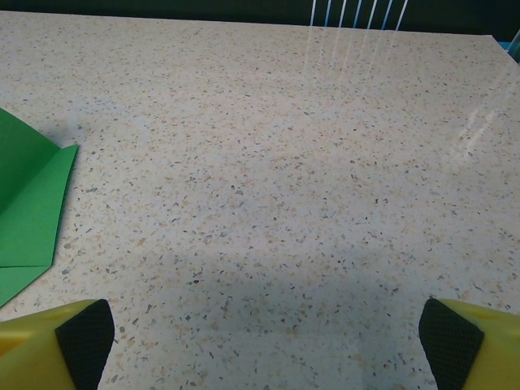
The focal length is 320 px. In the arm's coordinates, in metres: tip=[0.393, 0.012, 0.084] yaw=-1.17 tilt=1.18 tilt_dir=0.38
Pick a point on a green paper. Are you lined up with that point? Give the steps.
Green paper: at (35, 166)
Going straight down, the gripper lands at: (258, 375)
Error right in the picture ≈ -0.158 m
Error up in the picture ≈ 0.125 m
Picture right, in the arm's axes = (cos(yaw), sin(yaw)) = (cos(-1.17), sin(-1.17)) = (0.390, -0.921)
Picture up, in the arm's axes = (-sin(yaw), cos(yaw)) = (0.921, 0.390)
Move = error right · picture right + error up · picture up = -0.158 · (0.390, -0.921) + 0.125 · (0.921, 0.390) = (0.054, 0.194) m
Goal = tip + move = (0.393, 0.012) + (0.054, 0.194) = (0.447, 0.206) m
Distance to move = √(0.054² + 0.194²) = 0.201 m
Lined up (within 0.02 m)? 0.201 ≥ 0.02, so no
